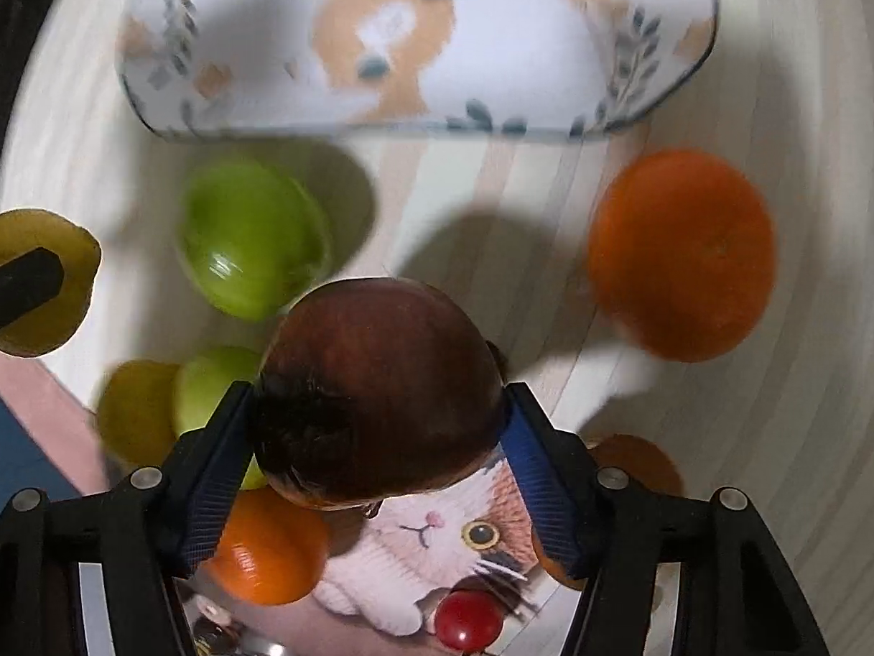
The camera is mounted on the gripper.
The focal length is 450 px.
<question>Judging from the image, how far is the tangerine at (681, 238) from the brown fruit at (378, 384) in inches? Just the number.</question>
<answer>3.4</answer>
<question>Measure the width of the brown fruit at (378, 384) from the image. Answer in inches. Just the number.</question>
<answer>2.2</answer>
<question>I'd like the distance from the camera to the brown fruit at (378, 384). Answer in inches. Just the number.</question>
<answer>3.4</answer>
